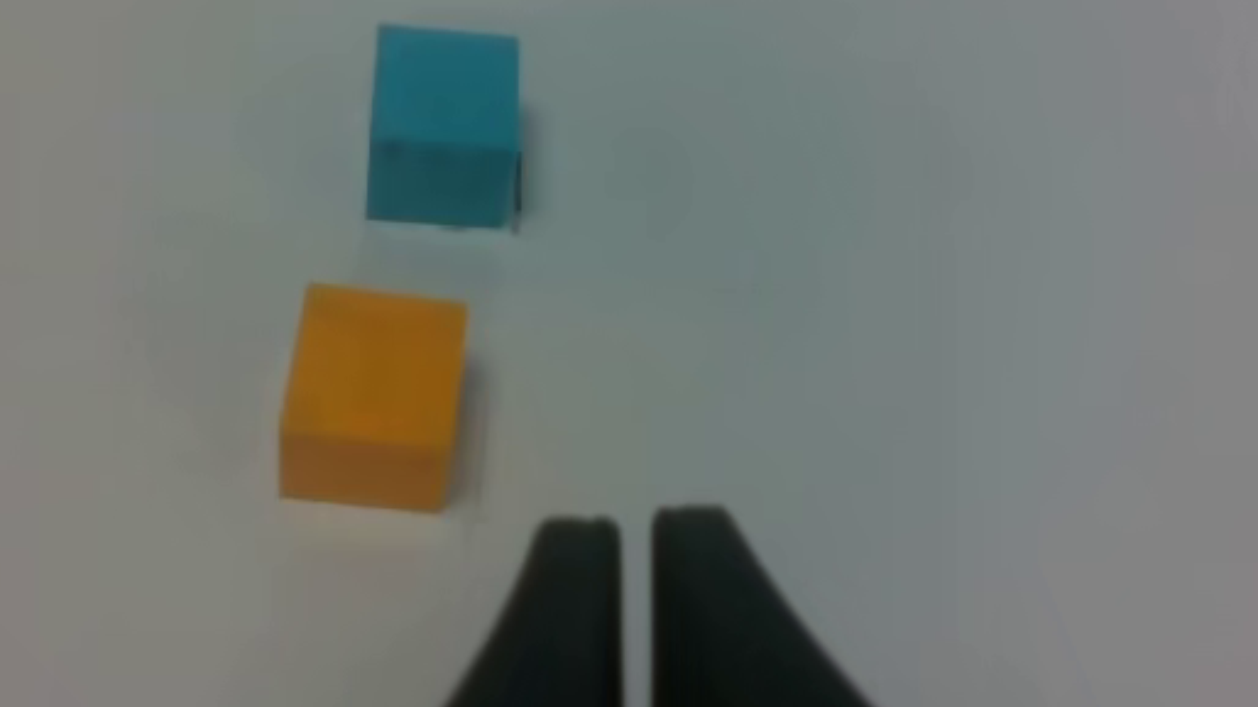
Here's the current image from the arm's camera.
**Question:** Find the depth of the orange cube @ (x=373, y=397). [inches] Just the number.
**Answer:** 13.7

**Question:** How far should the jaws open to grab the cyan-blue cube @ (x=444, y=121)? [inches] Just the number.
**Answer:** 1.6

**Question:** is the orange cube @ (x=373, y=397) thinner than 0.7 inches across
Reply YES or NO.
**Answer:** NO

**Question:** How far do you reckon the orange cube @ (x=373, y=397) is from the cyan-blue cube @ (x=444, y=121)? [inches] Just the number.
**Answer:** 3.3

